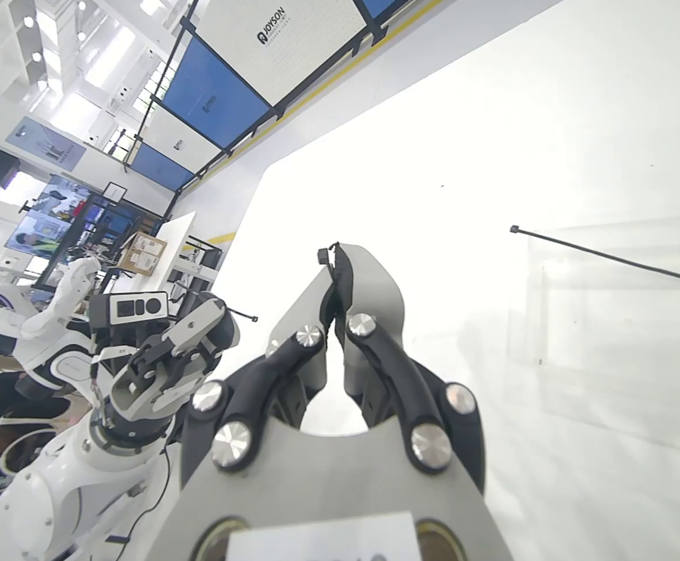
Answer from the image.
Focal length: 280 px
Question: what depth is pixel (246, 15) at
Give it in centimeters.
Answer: Around 198 cm.

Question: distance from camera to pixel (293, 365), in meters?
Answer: Around 0.08 m.

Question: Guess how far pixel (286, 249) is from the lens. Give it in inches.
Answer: Roughly 19 in from the viewpoint.

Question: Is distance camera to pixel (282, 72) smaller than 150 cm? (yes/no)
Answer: no

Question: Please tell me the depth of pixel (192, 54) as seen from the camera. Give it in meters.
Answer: 2.39 m or so.

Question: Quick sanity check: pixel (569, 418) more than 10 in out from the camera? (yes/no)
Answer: no

